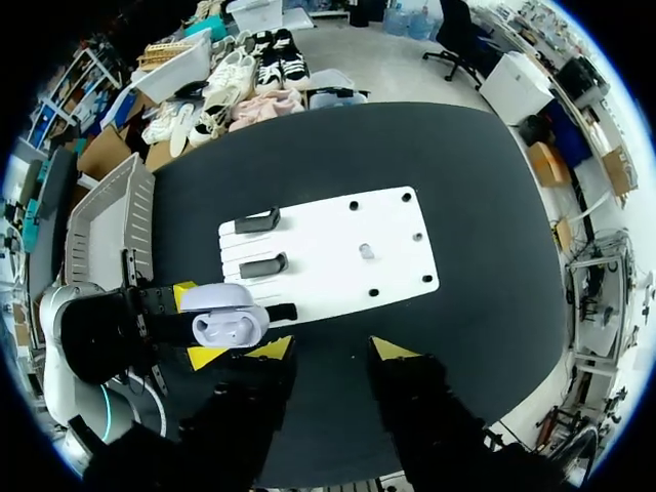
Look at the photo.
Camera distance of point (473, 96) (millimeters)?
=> 1275 millimeters.
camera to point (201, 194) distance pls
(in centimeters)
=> 30.8 centimeters.
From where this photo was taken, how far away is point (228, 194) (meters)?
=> 0.308 meters.
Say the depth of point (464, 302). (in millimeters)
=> 290 millimeters.
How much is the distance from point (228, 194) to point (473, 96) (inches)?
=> 89.0 inches.
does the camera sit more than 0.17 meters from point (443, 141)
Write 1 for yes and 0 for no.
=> 1
